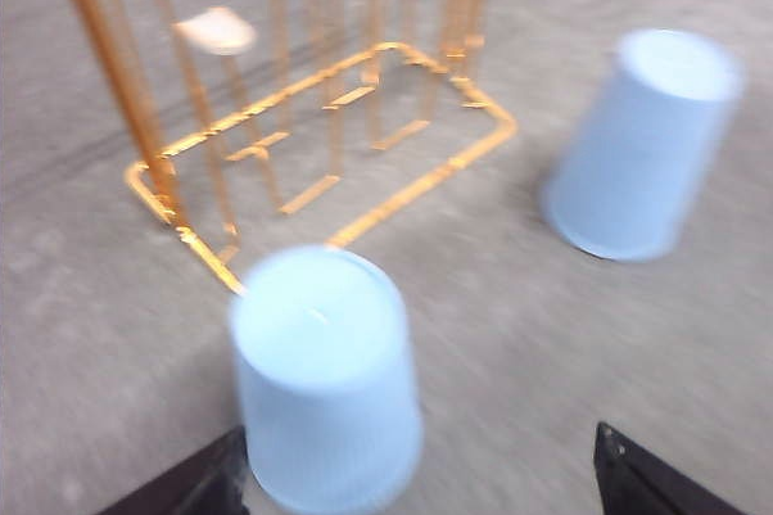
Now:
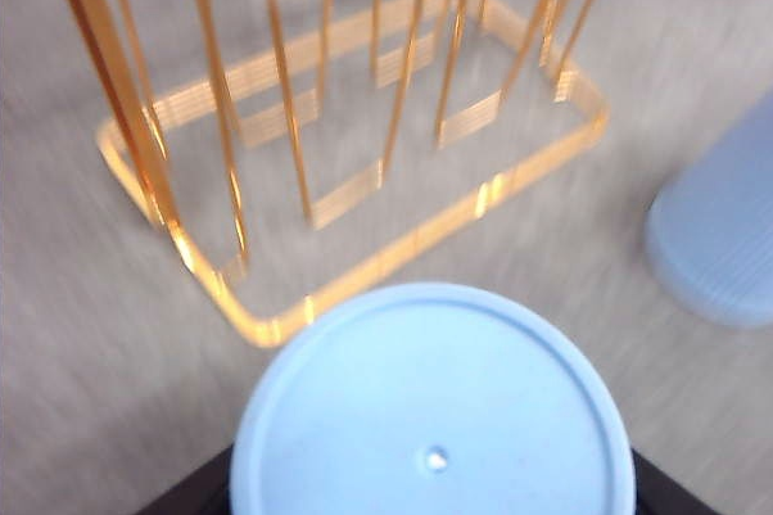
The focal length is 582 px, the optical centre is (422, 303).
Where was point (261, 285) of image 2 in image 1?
[248, 262]
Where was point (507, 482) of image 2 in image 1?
moved
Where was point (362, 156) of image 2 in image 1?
[322, 169]
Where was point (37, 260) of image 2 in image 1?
[88, 257]
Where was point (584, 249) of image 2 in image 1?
[494, 219]
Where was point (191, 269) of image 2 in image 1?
[198, 254]
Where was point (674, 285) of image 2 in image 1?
[565, 239]
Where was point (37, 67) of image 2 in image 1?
[80, 130]
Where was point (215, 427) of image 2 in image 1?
[218, 356]
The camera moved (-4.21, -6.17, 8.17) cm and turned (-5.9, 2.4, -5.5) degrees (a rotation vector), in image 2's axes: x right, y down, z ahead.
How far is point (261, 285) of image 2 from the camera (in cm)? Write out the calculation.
In image 1: (248, 262)
Lens distortion: small
Without the rotation = (248, 262) rotated by (5.9, -2.4, 5.5) degrees = (226, 182)
Disparity in y = 182 − 285 = -103 px
Pixels from centre = 182 − 303 = -121 px
Depth = (focal length × move down − pixels from centre × move ahead) ÷ disparity = (582 × (-6.17) − (-121) × 8.17) ÷ (-103) = (-3590.94 − (-988.57)) ÷ (-103) = -2602.37 ÷ (-103) = 25.3 cm
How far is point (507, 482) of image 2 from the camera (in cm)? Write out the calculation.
In image 1: it moved, so can't triangulate
Depth by eye ≈ 8.2 cm
